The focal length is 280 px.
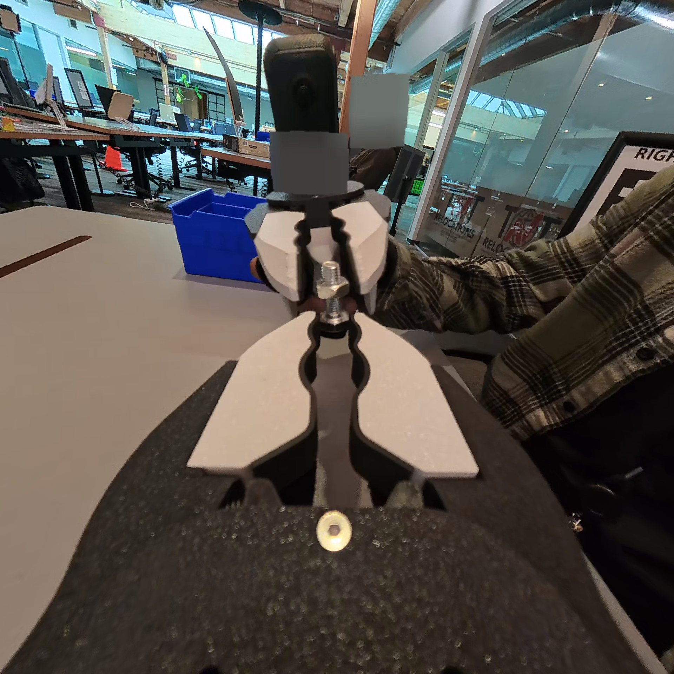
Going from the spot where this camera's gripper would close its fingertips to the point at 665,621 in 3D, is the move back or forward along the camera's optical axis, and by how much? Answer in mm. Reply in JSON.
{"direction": "forward", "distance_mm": 77}

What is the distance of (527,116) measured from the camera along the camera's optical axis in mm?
2966

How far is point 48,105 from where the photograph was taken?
2.074 meters

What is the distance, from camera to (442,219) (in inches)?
154.50

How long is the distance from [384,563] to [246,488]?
1.27 inches

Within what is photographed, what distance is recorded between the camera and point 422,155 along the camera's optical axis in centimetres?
170.2

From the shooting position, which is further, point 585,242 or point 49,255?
point 49,255

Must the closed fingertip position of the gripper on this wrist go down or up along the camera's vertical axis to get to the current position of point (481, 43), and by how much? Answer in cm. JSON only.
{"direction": "up", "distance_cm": 316.4}

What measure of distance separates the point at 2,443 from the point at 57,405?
0.120 feet

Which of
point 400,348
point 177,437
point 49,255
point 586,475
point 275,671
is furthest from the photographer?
point 49,255

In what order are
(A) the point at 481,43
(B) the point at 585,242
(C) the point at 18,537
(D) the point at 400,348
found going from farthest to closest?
(A) the point at 481,43 → (B) the point at 585,242 → (C) the point at 18,537 → (D) the point at 400,348

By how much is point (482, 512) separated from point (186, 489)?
0.060 m

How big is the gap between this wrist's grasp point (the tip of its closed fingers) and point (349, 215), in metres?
0.068

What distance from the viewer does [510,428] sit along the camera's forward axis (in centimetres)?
38.0

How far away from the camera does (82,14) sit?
15.335 ft

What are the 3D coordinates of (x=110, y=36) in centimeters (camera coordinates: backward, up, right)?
(-496.2, 527.0, -398.3)

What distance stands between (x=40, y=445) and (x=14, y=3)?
26.546ft

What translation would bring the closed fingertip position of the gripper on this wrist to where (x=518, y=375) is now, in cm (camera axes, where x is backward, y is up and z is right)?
(-23.0, -6.1, 24.1)

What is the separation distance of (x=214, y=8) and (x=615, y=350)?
7845 millimetres

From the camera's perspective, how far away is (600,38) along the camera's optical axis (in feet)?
7.833

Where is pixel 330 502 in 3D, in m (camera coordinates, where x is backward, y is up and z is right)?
(-0.201, -0.117, -0.005)

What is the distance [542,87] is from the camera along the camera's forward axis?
2838 millimetres

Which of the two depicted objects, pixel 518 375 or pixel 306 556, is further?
pixel 518 375

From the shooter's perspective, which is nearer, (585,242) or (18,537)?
(18,537)

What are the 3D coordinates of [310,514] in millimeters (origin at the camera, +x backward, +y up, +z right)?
(-51, -32, -5)

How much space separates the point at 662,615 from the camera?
22.2 centimetres

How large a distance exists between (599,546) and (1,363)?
1.827 ft
